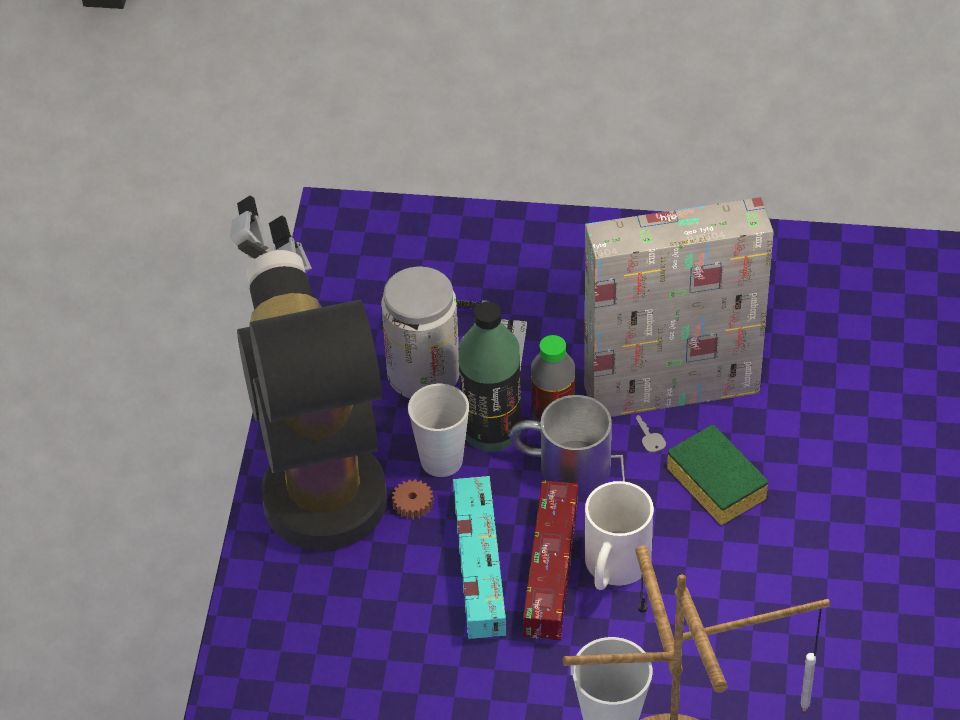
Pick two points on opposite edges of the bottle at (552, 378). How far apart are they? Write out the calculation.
Real size ≈ 4.9 cm
Edges: (531, 378), (574, 378)
Size in pixels = 574 - 531 = 43 px
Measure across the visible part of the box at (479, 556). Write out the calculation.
Real size ≈ 4.2 cm
Edges: (460, 559), (498, 555)
Size in pixels = sqrt((498 - 460)^2 + (559 - 555)^2) = 38 px
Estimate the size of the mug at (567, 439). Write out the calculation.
Real size ≈ 10.9 cm
Edges: (547, 406), (596, 487)
Size in pixels = sqrt((596 - 547)^2 + (487 - 406)^2) = 95 px
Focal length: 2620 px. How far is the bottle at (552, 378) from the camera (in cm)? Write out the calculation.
Depth = focal length * real size / size in pixels = 2620 * 4.9 / 43 = 298.6 cm
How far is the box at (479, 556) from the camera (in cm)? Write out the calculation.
Depth = focal length * real size / size in pixels = 2620 * 4.2 / 38 = 289.6 cm
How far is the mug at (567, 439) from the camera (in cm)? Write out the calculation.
Depth = focal length * real size / size in pixels = 2620 * 10.9 / 95 = 300.6 cm
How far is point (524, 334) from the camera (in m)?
3.160
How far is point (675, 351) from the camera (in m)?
3.004
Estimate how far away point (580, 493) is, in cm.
299.9
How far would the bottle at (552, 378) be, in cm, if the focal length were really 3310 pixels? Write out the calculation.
Depth = focal length * real size / size in pixels = 3310 * 4.9 / 43 = 377.2 cm
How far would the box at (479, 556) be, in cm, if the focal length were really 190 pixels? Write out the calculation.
Depth = focal length * real size / size in pixels = 190 * 4.2 / 38 = 21.0 cm
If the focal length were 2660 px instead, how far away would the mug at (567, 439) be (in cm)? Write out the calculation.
Depth = focal length * real size / size in pixels = 2660 * 10.9 / 95 = 305.2 cm
